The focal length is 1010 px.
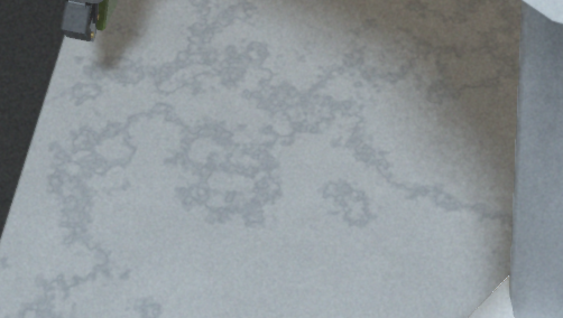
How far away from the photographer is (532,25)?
12.80 inches

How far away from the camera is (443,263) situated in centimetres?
73.8

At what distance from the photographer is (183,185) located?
2.571ft

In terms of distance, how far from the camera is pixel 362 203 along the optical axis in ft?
2.520
